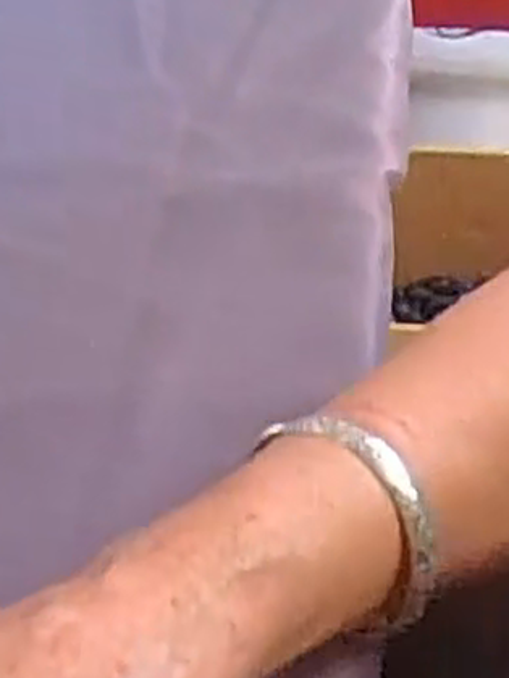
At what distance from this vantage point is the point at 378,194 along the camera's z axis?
1.420 ft

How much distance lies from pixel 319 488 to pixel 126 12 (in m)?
0.318

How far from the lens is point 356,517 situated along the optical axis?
24.6cm

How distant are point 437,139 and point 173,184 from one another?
1035mm

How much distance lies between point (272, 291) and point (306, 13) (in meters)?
0.175

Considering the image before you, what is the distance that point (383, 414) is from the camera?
27.3 centimetres

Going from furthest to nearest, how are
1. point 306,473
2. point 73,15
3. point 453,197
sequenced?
point 453,197, point 73,15, point 306,473

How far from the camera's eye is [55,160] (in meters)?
0.454

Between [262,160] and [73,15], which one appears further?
[73,15]

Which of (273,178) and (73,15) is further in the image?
(73,15)

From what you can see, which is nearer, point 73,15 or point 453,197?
point 73,15

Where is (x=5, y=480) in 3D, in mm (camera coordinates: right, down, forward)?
(-75, 42, 343)

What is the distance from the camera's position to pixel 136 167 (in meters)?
0.450

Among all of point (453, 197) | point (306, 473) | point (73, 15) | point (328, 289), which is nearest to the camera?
point (306, 473)

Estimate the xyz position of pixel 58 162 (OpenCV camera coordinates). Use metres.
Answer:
(-0.077, -0.070, 0.453)

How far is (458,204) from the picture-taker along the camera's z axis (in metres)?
0.973

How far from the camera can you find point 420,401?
0.912ft

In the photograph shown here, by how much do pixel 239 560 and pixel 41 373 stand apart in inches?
6.32

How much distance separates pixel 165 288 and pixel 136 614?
0.196 meters

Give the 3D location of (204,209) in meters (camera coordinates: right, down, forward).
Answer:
(-0.019, -0.048, 0.425)

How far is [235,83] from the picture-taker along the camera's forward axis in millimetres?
472

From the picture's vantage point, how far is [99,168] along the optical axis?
0.451 metres
